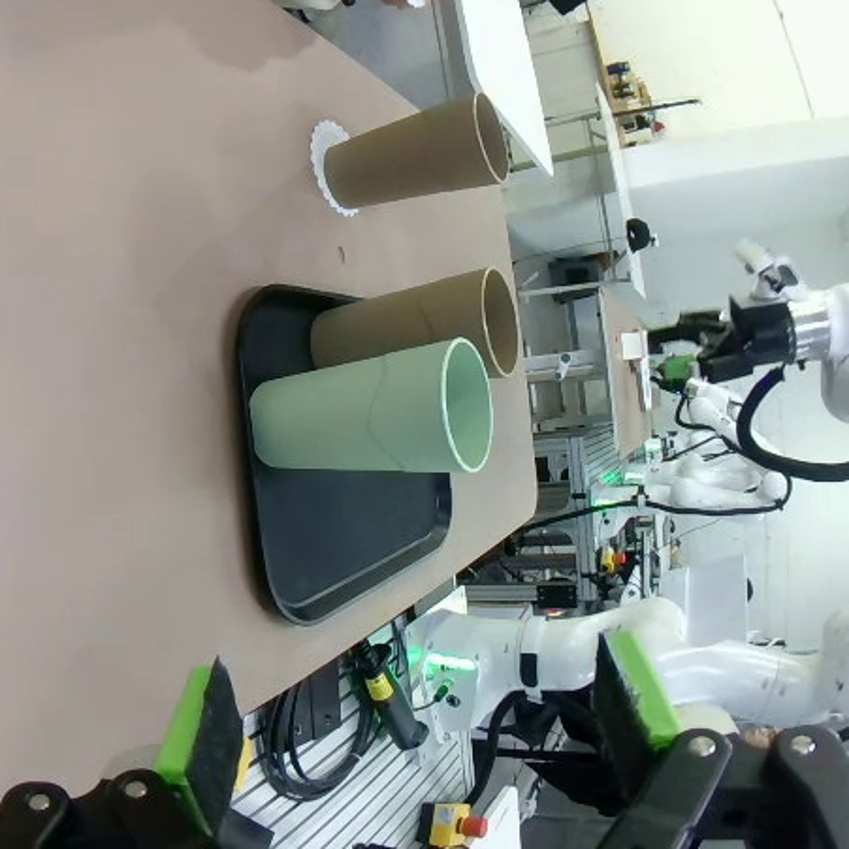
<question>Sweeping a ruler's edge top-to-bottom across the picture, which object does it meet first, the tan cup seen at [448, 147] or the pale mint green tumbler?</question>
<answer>the tan cup</answer>
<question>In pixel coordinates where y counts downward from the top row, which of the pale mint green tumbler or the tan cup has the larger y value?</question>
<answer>the pale mint green tumbler</answer>
